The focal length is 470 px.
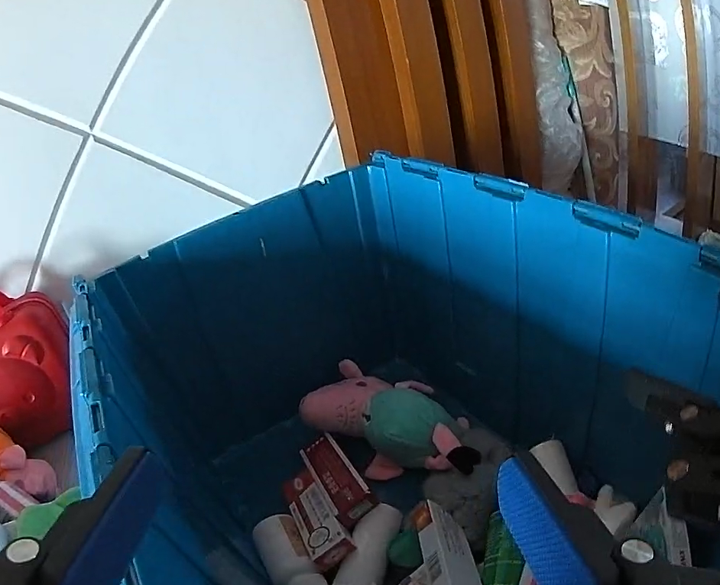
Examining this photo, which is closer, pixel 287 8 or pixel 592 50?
pixel 287 8

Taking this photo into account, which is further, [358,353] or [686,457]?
[358,353]

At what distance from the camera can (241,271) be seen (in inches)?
21.25

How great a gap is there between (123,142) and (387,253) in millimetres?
496

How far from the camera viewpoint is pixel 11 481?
1.559 feet

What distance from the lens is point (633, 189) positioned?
1265mm

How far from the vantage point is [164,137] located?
747 millimetres

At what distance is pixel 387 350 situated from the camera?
68.4 centimetres

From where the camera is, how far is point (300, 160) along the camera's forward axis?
35.52 inches

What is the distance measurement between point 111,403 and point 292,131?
0.72 m

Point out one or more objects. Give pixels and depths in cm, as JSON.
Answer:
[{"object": "blue bin", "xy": [481, 283], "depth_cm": 48.5}, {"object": "pink pig plush", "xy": [389, 421], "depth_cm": 48.8}]

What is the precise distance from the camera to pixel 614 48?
1028 mm

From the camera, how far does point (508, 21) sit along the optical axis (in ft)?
2.85

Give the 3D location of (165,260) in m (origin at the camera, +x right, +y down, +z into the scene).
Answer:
(-0.215, -0.037, 0.490)

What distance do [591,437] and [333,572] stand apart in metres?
0.28

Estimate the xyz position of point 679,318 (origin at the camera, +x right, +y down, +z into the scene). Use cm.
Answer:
(24.0, 1.5, 29.4)

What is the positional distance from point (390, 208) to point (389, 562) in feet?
1.33

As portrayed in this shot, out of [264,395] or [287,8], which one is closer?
[264,395]
